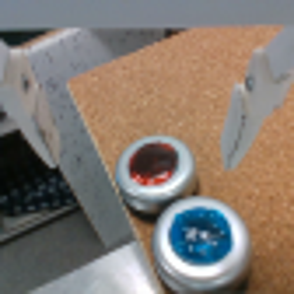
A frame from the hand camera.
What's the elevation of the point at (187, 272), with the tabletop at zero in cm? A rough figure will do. 4
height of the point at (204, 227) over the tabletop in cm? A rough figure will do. 5
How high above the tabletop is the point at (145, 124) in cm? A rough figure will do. 0
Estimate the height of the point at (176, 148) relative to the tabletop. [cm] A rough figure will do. 4
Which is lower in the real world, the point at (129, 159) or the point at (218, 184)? point at (218, 184)
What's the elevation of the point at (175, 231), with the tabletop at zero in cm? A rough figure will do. 5
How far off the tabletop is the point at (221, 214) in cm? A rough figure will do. 4
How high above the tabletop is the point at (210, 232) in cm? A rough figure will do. 5
